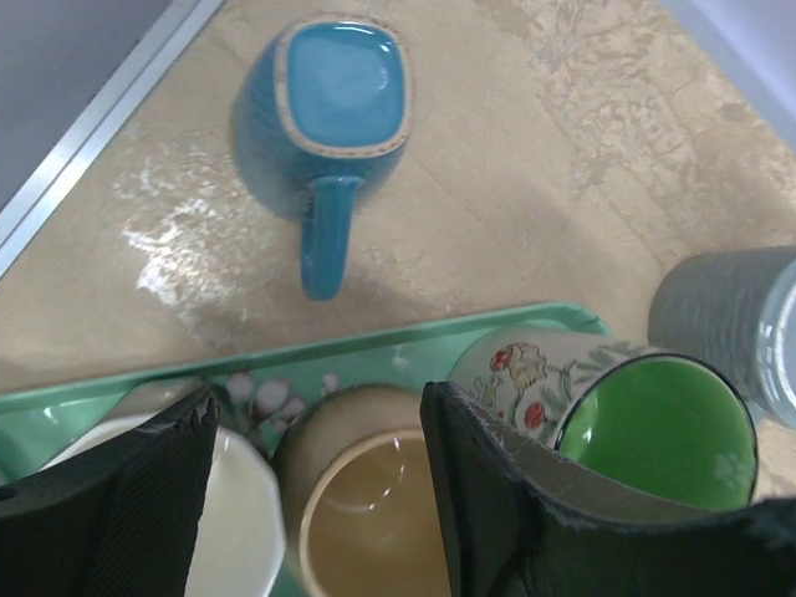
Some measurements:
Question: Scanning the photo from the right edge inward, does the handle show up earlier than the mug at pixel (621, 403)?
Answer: no

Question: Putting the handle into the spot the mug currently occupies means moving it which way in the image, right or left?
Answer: right

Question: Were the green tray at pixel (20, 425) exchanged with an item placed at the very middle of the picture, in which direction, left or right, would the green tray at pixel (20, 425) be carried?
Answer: right

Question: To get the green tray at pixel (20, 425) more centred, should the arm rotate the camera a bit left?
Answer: yes

